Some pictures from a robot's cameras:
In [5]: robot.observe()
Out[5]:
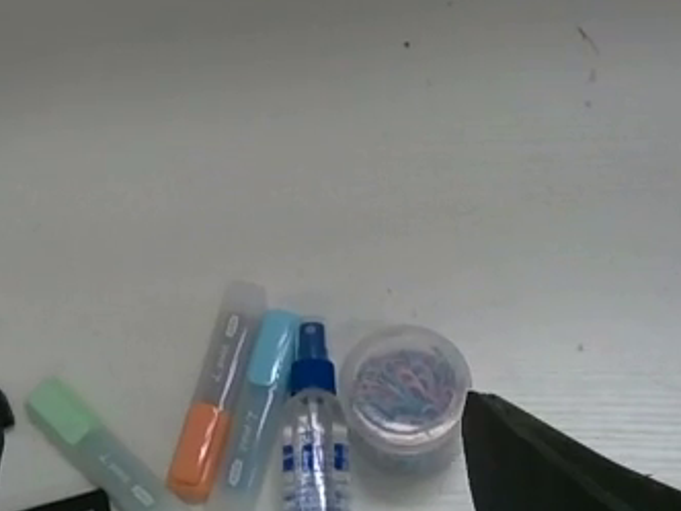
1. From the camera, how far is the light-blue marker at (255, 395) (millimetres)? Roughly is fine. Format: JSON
{"estimate_mm": 407}
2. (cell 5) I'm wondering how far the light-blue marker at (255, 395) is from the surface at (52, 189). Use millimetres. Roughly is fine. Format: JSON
{"estimate_mm": 201}
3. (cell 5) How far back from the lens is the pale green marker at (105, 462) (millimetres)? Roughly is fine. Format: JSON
{"estimate_mm": 396}
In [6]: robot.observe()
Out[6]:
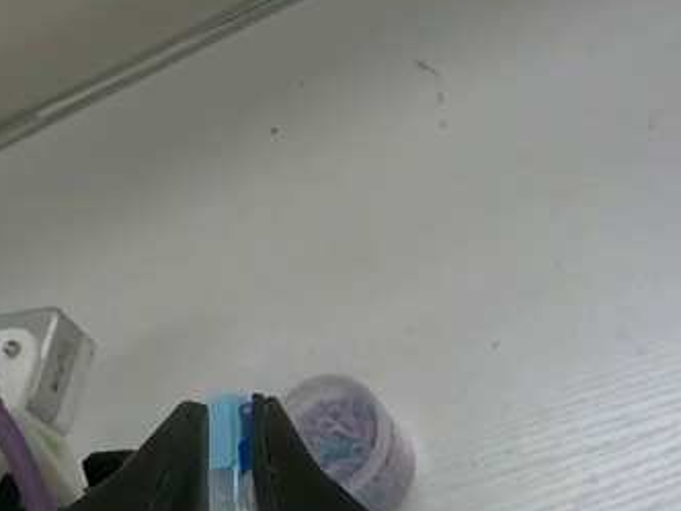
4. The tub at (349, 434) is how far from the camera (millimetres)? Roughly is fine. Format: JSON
{"estimate_mm": 376}
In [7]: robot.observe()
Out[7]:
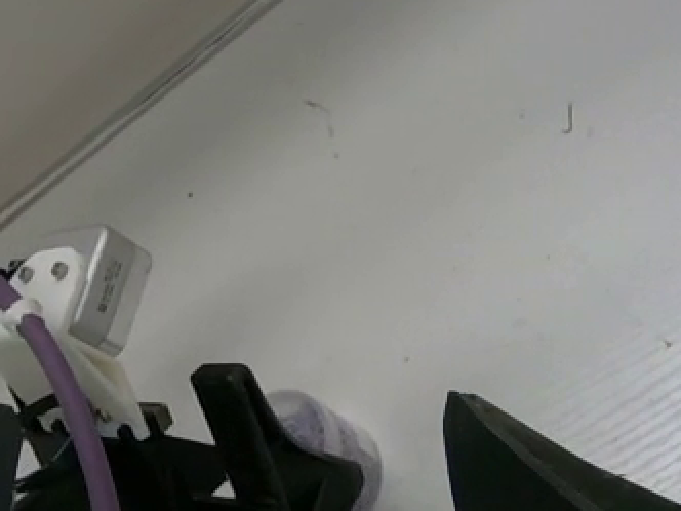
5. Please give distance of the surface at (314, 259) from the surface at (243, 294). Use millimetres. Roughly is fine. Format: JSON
{"estimate_mm": 52}
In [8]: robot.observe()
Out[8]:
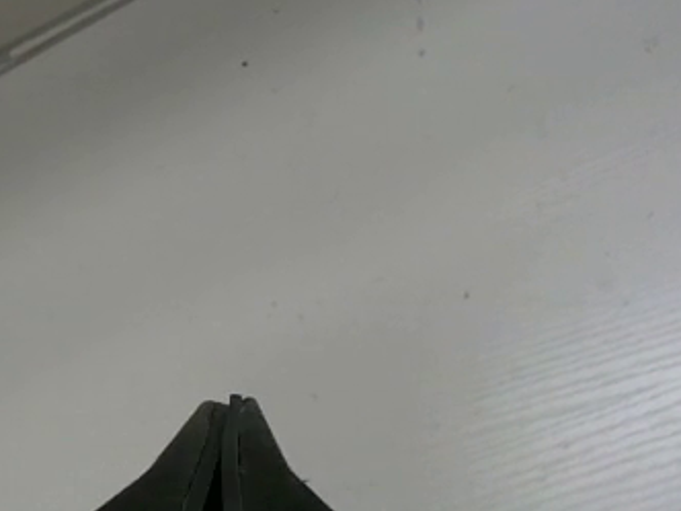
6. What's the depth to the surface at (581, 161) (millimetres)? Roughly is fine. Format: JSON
{"estimate_mm": 399}
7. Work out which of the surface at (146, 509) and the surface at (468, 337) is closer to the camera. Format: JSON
{"estimate": "surface at (146, 509)"}
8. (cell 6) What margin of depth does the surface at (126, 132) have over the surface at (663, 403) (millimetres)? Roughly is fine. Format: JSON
{"estimate_mm": 231}
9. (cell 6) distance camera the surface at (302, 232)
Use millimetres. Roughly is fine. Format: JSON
{"estimate_mm": 504}
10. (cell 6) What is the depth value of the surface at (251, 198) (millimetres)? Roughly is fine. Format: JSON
{"estimate_mm": 533}
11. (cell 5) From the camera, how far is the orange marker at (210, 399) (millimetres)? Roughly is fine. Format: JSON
{"estimate_mm": 409}
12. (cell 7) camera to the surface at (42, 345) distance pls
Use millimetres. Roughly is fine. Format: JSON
{"estimate_mm": 243}
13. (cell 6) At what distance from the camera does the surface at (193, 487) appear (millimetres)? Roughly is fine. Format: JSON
{"estimate_mm": 116}
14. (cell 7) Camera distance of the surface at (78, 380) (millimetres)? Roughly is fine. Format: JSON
{"estimate_mm": 259}
